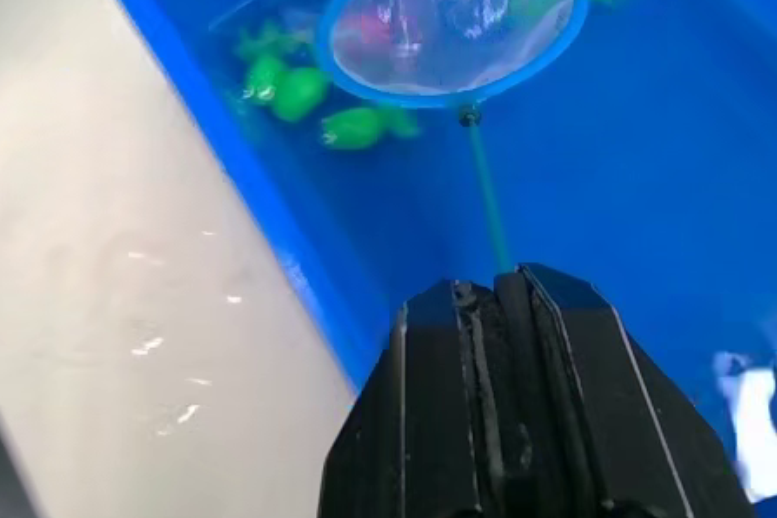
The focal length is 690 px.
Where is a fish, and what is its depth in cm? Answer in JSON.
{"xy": [292, 89], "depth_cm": 25.4}
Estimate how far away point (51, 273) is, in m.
0.297
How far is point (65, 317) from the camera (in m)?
0.289
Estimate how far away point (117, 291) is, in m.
0.288
